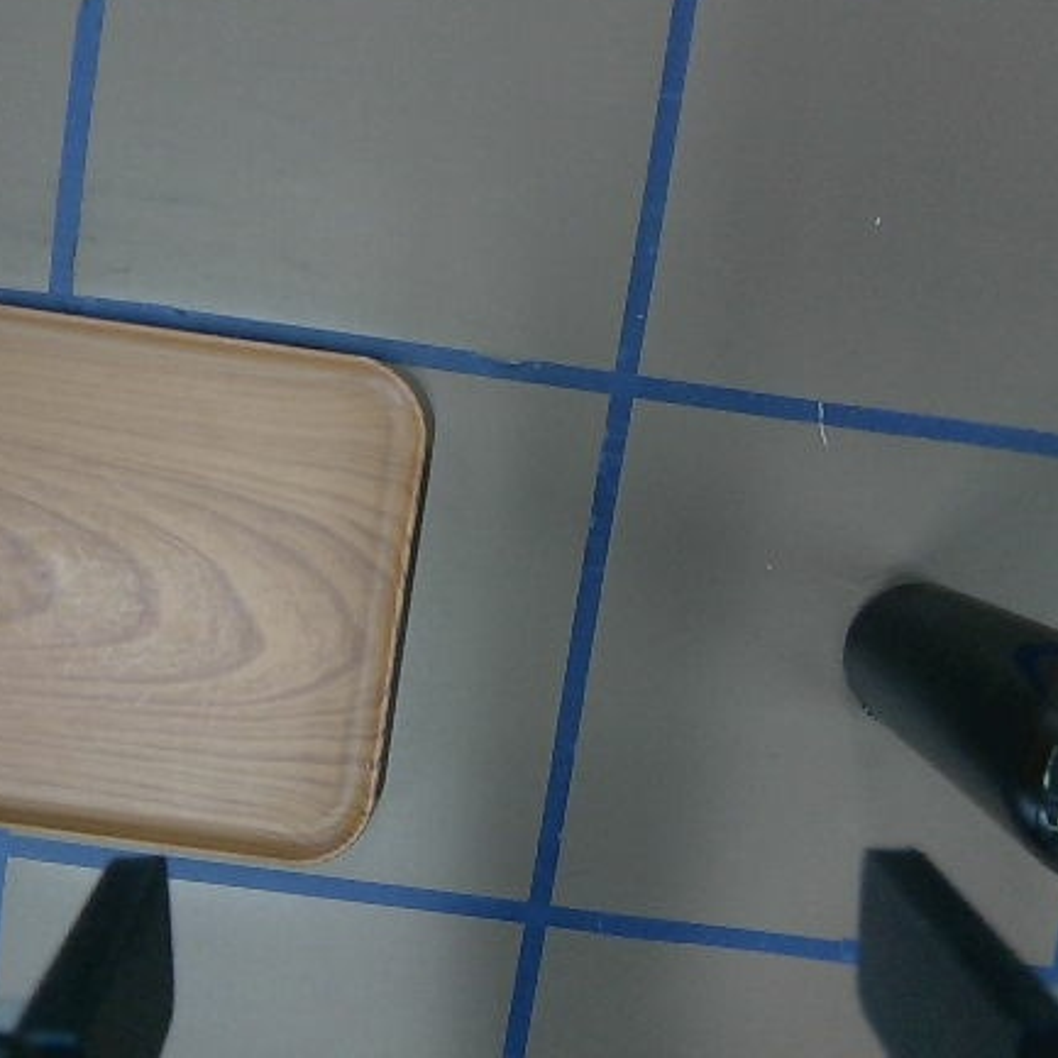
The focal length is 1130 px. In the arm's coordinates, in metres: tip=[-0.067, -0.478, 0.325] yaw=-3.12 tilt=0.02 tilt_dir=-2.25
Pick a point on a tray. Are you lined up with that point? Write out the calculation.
Tray: at (18, 568)
Going straight down, the gripper lands at: (441, 535)
Gap right in the picture ~ -0.183 m
Gap up in the picture ~ -0.011 m
Picture right, in the arm's axes = (cos(yaw), sin(yaw)) = (cos(-3.12), sin(-3.12)) = (-1.000, -0.022)
Picture up, in the arm's axes = (-sin(yaw), cos(yaw)) = (0.022, -1.000)
Move = gap right * picture right + gap up * picture up = -0.183 * (-1.000, -0.022) + (-0.011) * (0.022, -1.000) = (0.183, 0.015) m
Goal = tip + move = (-0.067, -0.478) + (0.183, 0.015) = (0.116, -0.463) m
Length of the move = sqrt(0.183**2 + 0.015**2) = 0.184 m
Lined up (within 0.02 m)? 0.184 >= 0.02, so no
